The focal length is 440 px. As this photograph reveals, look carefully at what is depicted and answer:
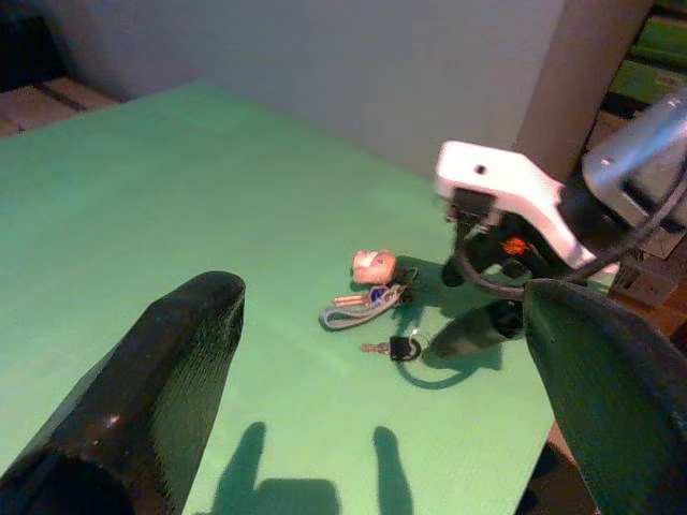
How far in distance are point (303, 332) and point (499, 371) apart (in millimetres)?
145

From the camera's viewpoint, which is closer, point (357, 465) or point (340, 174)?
point (357, 465)

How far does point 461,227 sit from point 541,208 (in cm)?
4.1

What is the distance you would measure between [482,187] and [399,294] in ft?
0.46

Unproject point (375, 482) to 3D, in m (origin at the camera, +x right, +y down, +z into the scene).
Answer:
(0.017, 0.128, 0.253)

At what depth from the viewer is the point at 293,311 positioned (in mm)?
337

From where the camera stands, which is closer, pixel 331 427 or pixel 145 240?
pixel 331 427

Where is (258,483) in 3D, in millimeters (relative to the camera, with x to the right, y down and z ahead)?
(-50, 125, 248)

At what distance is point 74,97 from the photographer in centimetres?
78.1

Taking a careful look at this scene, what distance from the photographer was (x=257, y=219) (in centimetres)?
41.3

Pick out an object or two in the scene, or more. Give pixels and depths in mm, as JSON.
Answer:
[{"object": "keys", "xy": [376, 305], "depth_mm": 339}]

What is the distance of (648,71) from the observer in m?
0.69

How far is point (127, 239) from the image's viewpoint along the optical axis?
1.246 ft

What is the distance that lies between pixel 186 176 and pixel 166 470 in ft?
1.41

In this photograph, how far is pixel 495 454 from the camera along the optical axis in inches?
10.64

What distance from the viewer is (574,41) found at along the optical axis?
384 mm

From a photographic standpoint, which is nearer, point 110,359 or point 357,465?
point 110,359

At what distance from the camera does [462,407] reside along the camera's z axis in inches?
11.43
